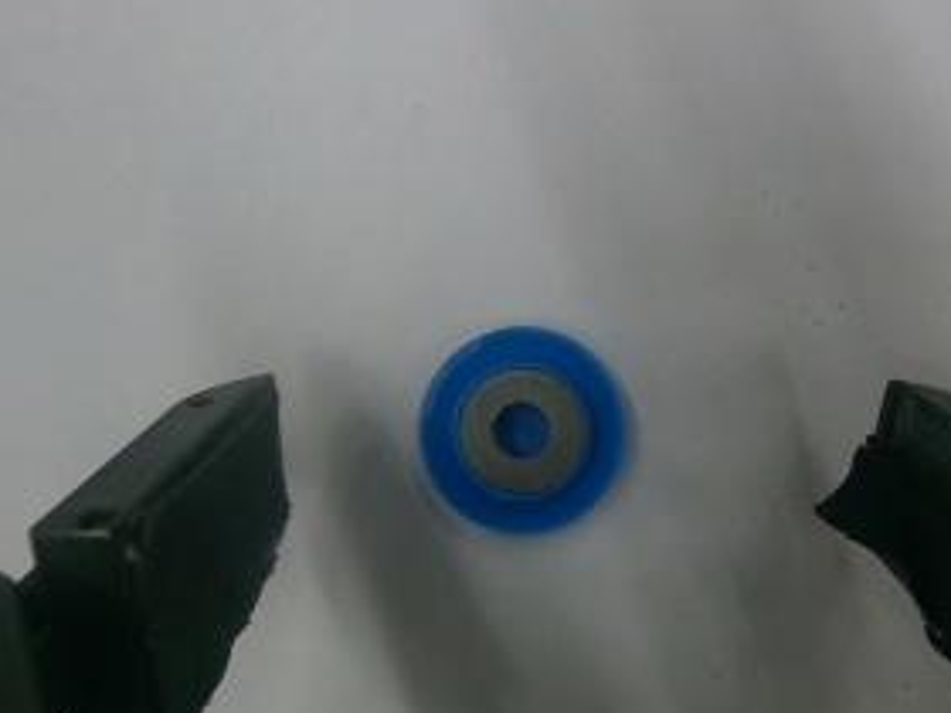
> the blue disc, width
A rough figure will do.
Best guess: 3 cm.
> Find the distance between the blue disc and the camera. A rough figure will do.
I'd say 11 cm.
